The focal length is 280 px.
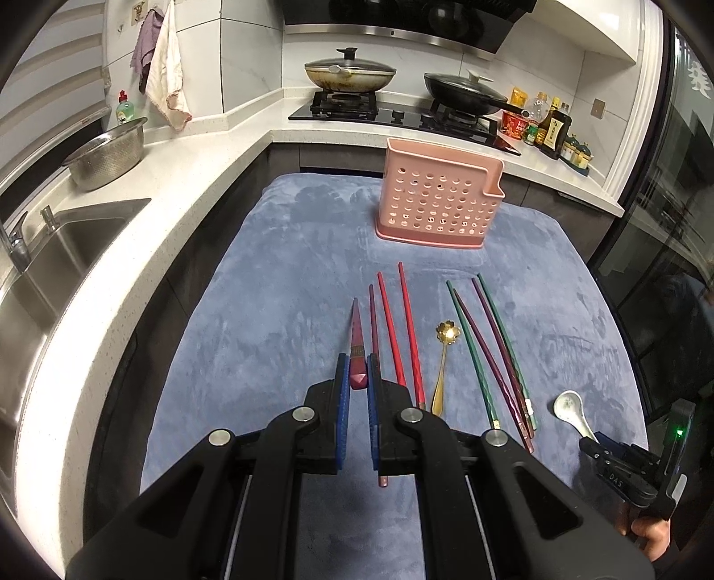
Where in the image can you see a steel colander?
(107,156)

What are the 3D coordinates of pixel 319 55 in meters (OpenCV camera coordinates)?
(-0.167, -1.036, 0.874)

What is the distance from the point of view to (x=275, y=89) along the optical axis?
91.7 centimetres

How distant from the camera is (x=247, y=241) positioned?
1.310 feet

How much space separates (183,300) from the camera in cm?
38.8

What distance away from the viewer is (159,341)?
1.050ft

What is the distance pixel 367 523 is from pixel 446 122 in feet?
3.502

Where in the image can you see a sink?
(58,250)

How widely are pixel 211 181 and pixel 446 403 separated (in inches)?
19.56

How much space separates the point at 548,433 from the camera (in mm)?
233

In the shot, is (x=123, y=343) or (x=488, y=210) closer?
(x=123, y=343)

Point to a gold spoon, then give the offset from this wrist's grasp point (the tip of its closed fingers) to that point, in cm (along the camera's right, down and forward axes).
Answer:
(447, 334), offset (10.5, 1.7, 17.7)

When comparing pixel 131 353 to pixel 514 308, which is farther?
pixel 514 308

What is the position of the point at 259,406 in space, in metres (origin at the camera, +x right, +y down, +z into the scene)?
(-0.098, 0.117, 0.245)

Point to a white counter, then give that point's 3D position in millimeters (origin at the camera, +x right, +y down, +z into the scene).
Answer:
(188, 188), at (-301, -181, 396)

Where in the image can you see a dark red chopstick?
(357,335)

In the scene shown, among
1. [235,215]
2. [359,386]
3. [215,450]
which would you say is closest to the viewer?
[215,450]

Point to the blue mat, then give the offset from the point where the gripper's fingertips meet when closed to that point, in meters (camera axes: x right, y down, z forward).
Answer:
[277,290], offset (-0.103, -0.034, 0.213)

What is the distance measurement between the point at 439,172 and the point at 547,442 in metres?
0.368

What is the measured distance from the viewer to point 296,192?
499 mm

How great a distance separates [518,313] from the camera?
35.0 centimetres

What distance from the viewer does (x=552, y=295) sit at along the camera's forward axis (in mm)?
382

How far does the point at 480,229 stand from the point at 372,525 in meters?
0.430
